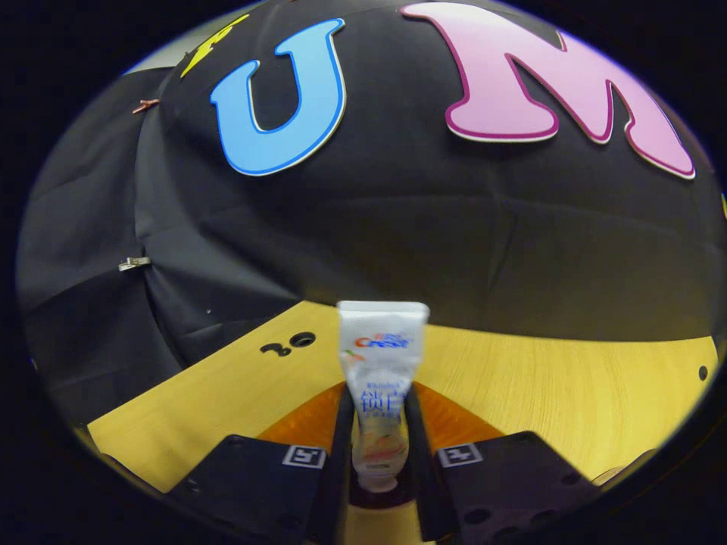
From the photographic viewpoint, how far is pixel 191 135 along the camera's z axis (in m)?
0.362

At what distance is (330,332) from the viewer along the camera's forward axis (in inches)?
17.29

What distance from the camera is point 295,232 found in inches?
16.82

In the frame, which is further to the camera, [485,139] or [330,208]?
[330,208]

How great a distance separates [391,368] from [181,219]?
67.7 centimetres

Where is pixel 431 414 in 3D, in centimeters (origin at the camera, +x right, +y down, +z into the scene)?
(3.3, 7.8, 9.6)

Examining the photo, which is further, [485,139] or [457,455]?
[485,139]

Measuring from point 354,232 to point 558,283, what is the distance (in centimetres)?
30.6

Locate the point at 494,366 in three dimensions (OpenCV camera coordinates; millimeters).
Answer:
(187, 151, 285)

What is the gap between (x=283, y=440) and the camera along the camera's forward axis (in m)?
0.073

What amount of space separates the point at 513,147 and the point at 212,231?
0.622m

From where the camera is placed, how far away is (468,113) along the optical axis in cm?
18.6

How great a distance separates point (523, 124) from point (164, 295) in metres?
0.931

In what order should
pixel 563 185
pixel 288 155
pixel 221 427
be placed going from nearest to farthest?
pixel 563 185
pixel 221 427
pixel 288 155

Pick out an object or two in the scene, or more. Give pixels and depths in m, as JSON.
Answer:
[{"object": "toothpaste tube", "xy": [380, 371], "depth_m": 0.122}]

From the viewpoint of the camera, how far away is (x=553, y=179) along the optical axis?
18.1 centimetres

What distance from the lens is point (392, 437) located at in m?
0.100

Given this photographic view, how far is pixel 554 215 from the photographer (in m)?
0.203
